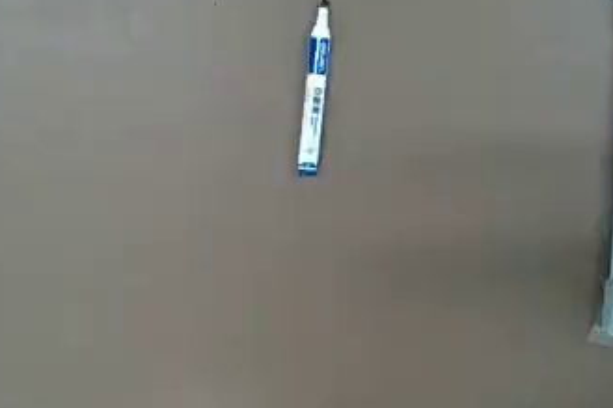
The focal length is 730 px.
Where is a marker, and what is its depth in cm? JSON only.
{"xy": [319, 40], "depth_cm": 55.9}
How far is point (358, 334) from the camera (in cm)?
60.3
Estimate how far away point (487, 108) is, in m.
0.571
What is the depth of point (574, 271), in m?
0.589
